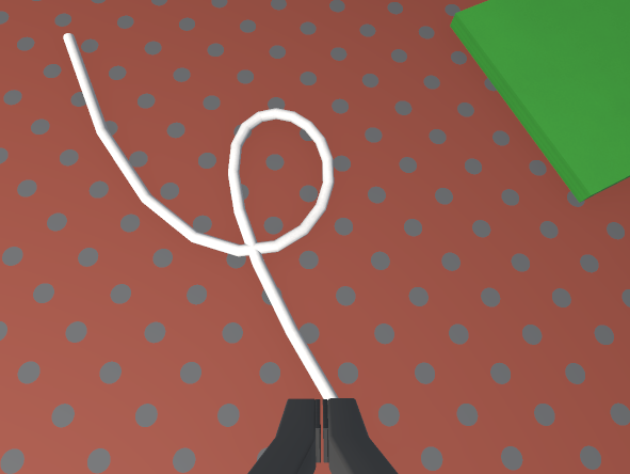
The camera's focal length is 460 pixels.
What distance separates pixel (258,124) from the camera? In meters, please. 0.186 m.
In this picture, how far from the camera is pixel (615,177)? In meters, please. 0.183 m.
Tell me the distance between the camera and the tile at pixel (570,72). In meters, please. 0.198 m.
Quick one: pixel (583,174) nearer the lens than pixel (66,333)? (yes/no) No.
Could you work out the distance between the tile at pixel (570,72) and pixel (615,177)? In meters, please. 0.050 m.
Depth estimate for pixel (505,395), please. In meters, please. 0.161 m.
